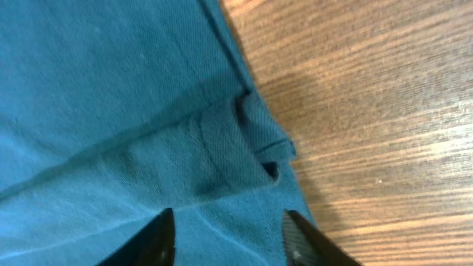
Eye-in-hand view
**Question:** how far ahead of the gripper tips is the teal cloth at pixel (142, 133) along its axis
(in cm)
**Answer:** 5.3

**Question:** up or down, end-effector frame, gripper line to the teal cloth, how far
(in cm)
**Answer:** 1.3 up

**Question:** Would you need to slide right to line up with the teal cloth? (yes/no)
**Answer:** No

